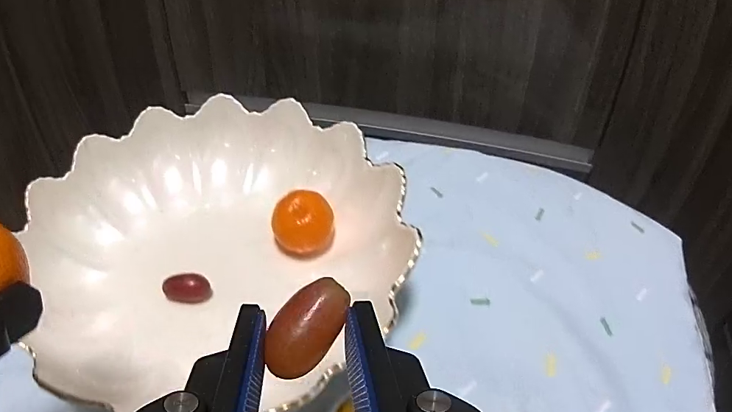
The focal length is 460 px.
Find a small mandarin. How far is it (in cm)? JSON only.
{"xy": [303, 222], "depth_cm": 31.5}
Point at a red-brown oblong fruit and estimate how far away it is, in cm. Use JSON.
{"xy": [305, 332], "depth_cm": 11.1}
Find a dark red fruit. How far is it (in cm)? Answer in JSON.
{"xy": [188, 287], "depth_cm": 29.5}
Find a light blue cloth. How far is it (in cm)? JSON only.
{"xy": [556, 280], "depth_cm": 30.3}
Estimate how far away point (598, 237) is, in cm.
32.7
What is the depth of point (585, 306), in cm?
28.2
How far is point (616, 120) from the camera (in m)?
0.460
